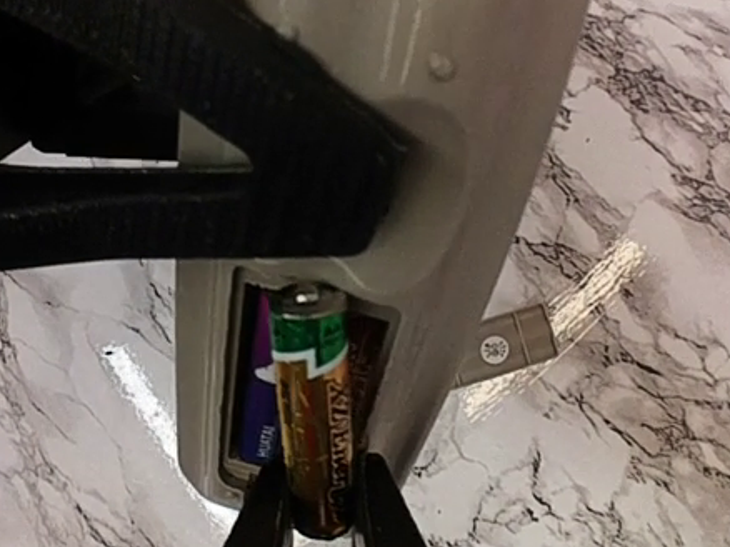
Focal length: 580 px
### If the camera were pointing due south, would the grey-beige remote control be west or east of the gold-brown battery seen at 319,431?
west

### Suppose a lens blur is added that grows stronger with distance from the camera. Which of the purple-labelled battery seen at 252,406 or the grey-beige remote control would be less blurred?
the grey-beige remote control

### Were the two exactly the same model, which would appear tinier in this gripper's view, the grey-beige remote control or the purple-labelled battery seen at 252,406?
the purple-labelled battery

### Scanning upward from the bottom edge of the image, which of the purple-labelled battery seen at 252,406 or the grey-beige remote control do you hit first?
the purple-labelled battery

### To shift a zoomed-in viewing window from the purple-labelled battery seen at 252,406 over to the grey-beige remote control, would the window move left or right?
right

